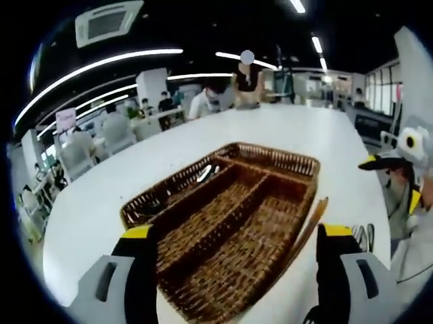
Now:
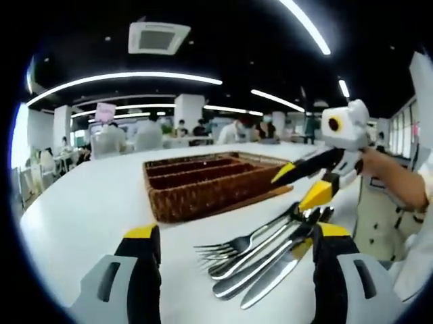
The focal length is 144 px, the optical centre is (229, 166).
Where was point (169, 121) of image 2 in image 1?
[134, 102]
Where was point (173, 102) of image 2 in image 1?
[134, 82]
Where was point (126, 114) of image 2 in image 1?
[88, 109]
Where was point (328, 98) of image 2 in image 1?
[299, 54]
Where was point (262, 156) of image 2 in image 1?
[274, 150]
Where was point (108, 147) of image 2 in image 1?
[78, 156]
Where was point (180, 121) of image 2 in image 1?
[145, 100]
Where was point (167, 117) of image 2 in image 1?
[131, 98]
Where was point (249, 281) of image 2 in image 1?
out of view
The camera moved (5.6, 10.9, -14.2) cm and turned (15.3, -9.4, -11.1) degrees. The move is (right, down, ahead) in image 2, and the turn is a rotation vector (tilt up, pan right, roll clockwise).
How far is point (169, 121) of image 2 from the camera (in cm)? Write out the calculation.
Match in image 1: (134, 102)
Lens distortion: too large to triangulate
Depth by eye ~ 402.1 cm
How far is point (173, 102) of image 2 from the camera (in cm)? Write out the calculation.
Match in image 1: (134, 82)
Lens distortion: too large to triangulate
Depth by eye ~ 395.2 cm
